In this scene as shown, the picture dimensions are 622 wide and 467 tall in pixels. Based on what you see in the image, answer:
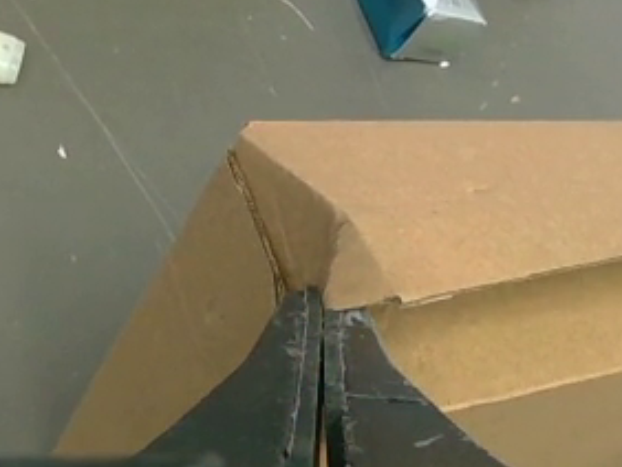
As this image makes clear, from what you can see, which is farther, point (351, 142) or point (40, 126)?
point (40, 126)

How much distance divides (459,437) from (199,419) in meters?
0.03

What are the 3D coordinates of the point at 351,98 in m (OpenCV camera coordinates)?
(0.022, -0.075, 0.472)

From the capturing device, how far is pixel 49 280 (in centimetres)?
33.5

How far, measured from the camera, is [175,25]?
0.44 m

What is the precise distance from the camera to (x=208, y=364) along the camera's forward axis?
178 mm

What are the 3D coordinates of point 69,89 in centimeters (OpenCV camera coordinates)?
(-10.9, -6.5, 38.6)

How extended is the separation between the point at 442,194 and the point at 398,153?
0.048 ft

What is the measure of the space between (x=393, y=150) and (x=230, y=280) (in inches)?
1.62

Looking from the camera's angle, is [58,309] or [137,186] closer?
[58,309]

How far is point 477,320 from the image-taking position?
18.3 centimetres

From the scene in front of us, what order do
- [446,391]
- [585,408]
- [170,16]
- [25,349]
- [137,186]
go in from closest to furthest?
1. [446,391]
2. [585,408]
3. [25,349]
4. [137,186]
5. [170,16]

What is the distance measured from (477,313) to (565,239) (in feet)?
0.10

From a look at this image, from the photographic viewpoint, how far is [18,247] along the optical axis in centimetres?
33.6

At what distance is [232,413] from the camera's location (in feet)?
0.31

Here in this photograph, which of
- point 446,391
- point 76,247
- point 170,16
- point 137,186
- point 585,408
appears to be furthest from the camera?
point 170,16

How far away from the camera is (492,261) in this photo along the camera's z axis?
0.483 feet

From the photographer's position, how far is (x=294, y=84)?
0.46 m

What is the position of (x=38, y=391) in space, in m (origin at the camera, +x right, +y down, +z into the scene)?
(-0.098, 0.056, 0.311)

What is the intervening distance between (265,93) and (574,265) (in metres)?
0.31

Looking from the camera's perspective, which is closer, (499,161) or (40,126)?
(499,161)

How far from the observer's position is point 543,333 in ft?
0.61

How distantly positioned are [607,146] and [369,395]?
0.13m
